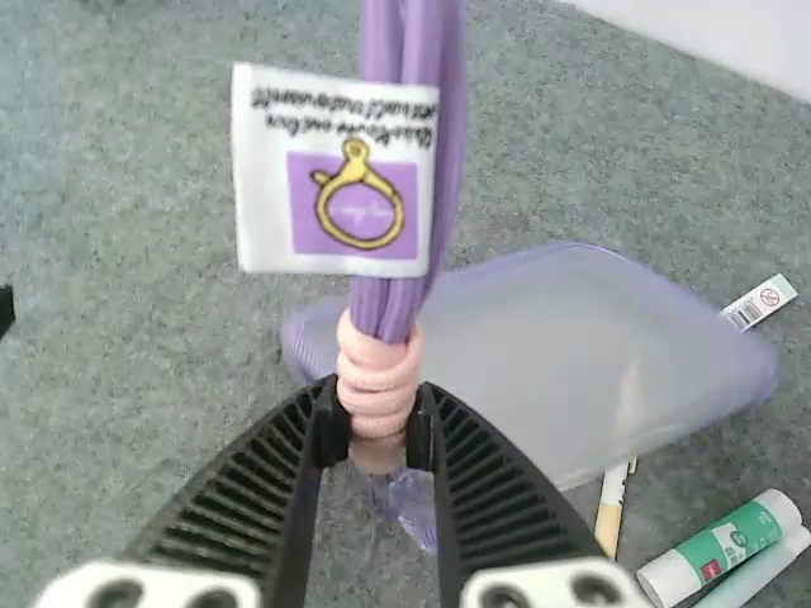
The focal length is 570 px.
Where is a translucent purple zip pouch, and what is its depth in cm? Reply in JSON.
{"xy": [570, 356], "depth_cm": 30.3}
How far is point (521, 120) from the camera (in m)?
0.38
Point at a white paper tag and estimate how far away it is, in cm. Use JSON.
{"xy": [336, 171], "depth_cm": 8.4}
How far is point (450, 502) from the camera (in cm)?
9.5
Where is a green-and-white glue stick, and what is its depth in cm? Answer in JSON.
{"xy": [722, 549], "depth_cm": 26.9}
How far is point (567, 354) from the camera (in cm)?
30.4
